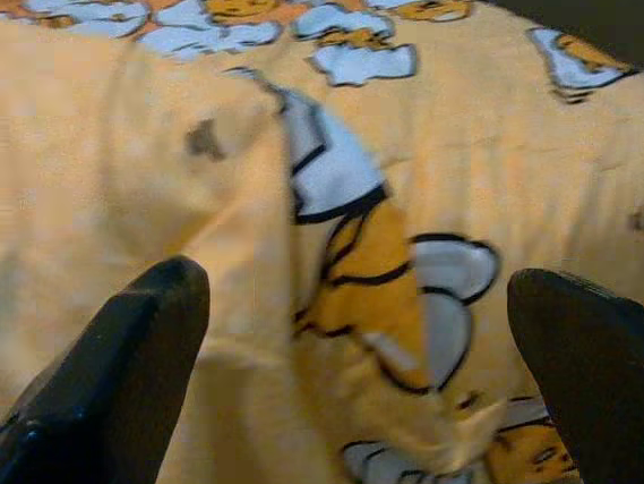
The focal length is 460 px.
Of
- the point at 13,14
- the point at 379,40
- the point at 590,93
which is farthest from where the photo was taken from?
the point at 13,14

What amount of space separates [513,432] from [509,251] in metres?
0.23

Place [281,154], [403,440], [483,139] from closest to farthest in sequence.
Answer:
[281,154] < [403,440] < [483,139]

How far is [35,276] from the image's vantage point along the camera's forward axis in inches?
10.03

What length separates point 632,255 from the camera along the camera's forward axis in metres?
0.40

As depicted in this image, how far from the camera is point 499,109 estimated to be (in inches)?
16.01

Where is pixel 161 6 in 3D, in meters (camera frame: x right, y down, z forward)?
(-0.234, -0.342, 0.663)

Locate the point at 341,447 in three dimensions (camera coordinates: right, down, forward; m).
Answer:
(0.014, 0.150, 0.336)

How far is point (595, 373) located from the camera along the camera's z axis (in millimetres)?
75

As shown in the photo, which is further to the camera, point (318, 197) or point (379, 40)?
point (379, 40)

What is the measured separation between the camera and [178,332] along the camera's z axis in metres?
0.09

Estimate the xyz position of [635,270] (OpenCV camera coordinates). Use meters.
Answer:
(0.282, 0.026, 0.410)

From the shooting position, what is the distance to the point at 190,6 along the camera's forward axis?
656 mm

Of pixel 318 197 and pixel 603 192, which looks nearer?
pixel 318 197

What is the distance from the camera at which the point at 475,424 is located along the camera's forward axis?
355 millimetres

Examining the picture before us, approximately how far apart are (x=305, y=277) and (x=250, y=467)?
0.390 ft

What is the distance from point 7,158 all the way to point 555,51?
0.52 m

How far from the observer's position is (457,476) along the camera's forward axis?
43.7cm

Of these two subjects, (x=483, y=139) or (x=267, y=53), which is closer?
(x=483, y=139)

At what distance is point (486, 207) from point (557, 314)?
0.882 ft

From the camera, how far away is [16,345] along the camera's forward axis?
0.809ft

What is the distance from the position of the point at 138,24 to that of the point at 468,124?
17.96 inches

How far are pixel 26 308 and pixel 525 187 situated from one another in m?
0.35
